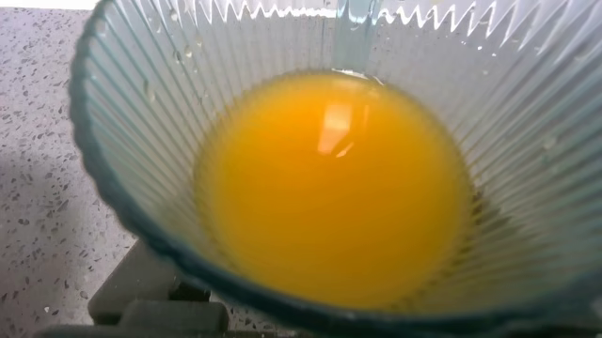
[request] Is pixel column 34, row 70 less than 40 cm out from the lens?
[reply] yes
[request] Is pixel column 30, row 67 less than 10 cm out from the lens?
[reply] no
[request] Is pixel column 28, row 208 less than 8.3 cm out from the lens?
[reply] no
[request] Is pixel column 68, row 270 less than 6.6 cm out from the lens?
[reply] no
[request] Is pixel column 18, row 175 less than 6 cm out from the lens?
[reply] no
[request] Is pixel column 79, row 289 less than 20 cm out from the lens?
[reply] yes
